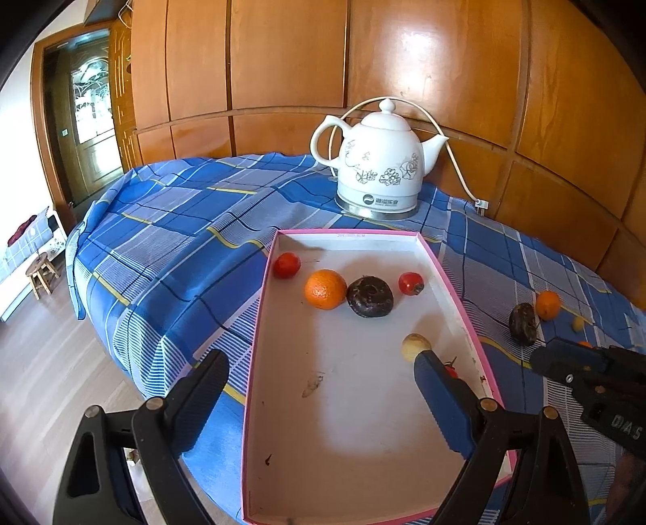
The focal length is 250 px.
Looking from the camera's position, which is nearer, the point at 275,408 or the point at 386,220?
the point at 275,408

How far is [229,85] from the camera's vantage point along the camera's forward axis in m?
0.537

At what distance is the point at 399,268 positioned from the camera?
293mm

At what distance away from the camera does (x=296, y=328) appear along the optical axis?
0.746 ft

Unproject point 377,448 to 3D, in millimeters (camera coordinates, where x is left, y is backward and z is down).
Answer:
(-41, -146, 120)

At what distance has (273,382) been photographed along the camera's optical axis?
186mm

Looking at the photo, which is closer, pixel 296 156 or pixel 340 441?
pixel 340 441

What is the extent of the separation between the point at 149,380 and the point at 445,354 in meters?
0.279

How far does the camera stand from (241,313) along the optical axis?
9.55 inches

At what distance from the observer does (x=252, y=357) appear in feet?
0.561

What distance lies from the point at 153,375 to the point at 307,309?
0.166 m

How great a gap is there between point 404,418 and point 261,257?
231mm

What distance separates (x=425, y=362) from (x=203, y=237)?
315 mm

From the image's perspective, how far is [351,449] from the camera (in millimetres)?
147

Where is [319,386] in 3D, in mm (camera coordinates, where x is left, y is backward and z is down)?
(1, -185, 84)

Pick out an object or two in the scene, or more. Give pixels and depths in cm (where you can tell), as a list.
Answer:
- pale yellow fruit (416, 345): 18.7 cm
- cloth-covered table (170, 226): 38.1 cm
- dark brown fruit (370, 296): 22.8 cm
- white ceramic kettle (380, 162): 33.2 cm
- pink-rimmed white tray (363, 436): 15.4 cm
- small stool (40, 273)

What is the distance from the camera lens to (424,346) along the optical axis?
0.187m
